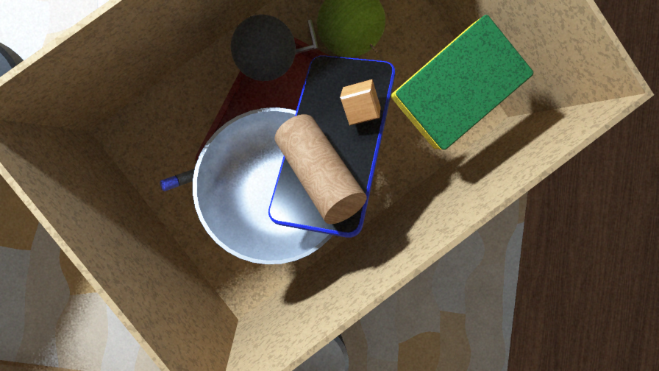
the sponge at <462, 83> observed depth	38.9 centimetres
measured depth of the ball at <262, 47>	42.6 centimetres
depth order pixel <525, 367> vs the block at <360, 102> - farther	pixel <525, 367>
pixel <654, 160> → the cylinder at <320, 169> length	126.2 centimetres
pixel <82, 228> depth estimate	36.1 centimetres
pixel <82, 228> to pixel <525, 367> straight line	123.4 centimetres
